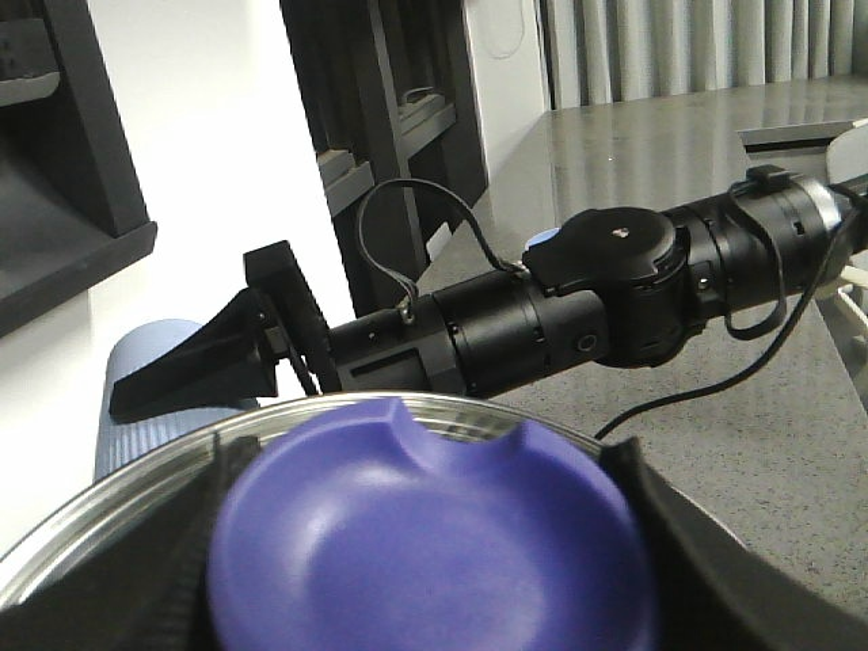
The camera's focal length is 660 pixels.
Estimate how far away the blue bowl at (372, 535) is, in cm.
8.2
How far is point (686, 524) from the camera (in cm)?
8.1
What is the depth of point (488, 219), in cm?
142.1
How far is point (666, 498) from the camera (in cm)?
8.7
